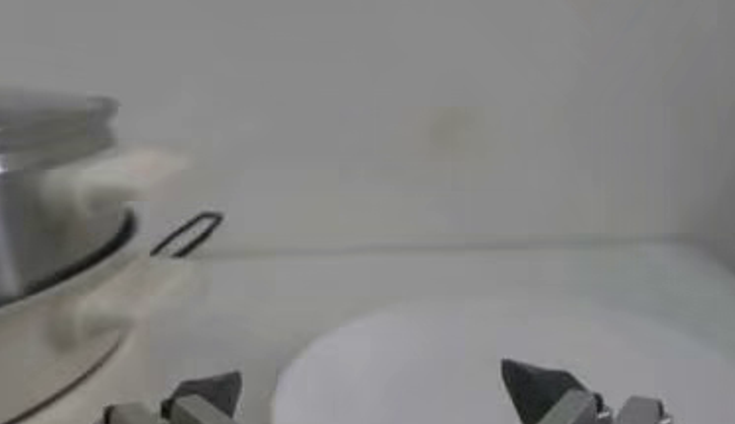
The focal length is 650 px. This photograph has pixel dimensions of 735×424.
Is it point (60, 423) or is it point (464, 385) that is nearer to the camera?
point (60, 423)

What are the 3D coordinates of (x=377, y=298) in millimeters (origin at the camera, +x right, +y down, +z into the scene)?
(9, 86, 646)

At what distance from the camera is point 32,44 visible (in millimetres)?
714

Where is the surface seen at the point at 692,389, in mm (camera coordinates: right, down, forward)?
(218, 119, 438)

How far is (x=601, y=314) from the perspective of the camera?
53.7 centimetres

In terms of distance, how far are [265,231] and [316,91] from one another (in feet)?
0.578

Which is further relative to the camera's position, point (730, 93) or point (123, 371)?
point (730, 93)

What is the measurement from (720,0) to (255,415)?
64.8 cm

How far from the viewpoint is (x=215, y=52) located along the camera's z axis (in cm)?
72.0

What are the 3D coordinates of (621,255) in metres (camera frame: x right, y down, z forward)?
(0.287, 0.049, 0.744)

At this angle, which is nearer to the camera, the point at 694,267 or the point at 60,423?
the point at 60,423

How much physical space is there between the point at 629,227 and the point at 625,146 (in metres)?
0.098

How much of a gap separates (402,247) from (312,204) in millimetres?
120

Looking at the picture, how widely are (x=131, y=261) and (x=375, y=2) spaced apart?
45.9 cm

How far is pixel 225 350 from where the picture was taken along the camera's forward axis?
0.556m

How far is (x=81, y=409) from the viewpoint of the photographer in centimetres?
31.4

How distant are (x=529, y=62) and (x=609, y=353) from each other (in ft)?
1.172

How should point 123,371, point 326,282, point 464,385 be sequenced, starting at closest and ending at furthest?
point 123,371 → point 464,385 → point 326,282

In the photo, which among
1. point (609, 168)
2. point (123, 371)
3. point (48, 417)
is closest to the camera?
point (48, 417)

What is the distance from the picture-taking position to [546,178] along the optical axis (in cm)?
76.4

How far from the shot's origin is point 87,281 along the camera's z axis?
0.309m

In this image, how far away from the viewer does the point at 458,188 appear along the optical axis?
76.5cm

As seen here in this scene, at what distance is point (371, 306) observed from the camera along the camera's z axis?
0.630 m
